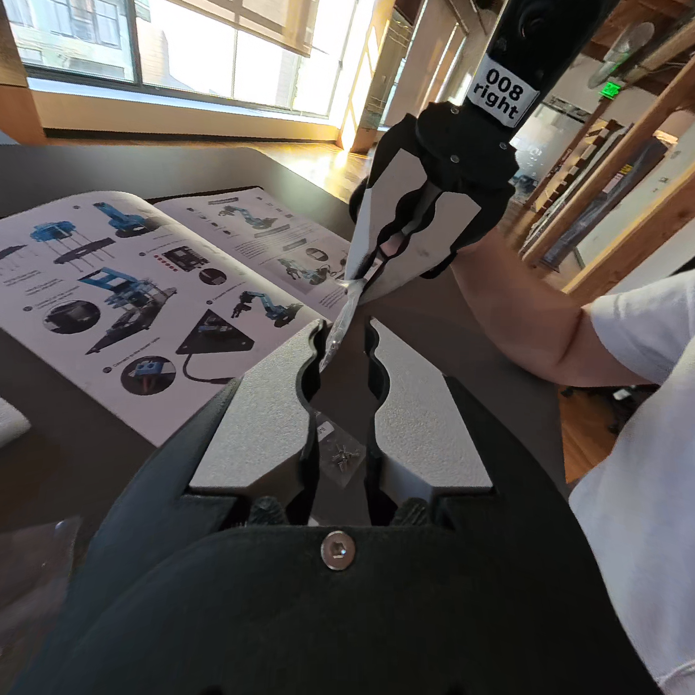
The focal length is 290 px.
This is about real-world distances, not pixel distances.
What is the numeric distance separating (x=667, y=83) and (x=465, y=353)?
8.260m

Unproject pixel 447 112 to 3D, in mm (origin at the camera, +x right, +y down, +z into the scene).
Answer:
(67, -157, 194)

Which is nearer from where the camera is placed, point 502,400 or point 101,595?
point 101,595

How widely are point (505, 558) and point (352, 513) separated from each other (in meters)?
0.174

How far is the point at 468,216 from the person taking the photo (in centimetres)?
18.0

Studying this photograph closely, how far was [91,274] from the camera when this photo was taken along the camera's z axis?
0.259m

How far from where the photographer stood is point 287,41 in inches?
152.96

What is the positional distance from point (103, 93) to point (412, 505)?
397.7cm

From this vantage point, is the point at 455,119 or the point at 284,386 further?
the point at 455,119

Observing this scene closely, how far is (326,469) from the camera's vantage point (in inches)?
8.69

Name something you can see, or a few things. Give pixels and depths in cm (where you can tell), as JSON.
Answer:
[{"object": "open picture manual", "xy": [150, 282], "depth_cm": 27.1}, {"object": "small clear plastic bag", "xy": [338, 327]}]

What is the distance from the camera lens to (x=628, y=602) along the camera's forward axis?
182mm

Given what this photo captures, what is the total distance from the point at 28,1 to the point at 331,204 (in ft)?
11.453

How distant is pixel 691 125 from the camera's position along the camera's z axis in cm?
481.8

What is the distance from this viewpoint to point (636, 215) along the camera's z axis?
16.223 ft

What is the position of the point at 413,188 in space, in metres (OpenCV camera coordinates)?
(0.040, -0.096, 0.176)

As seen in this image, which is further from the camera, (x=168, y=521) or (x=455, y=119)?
(x=455, y=119)

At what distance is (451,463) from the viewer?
2.69 inches
